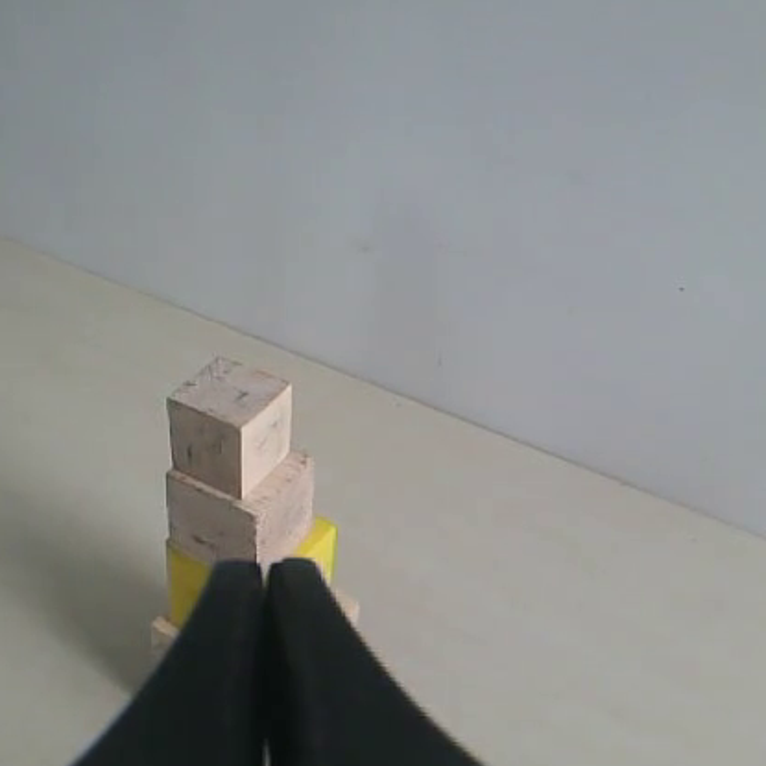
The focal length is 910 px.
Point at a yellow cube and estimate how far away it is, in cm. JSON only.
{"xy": [189, 574], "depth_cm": 44.5}
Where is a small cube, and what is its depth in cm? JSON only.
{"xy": [229, 414], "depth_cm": 39.7}
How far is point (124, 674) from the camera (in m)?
0.548
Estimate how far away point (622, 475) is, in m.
0.689
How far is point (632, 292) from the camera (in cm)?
61.9
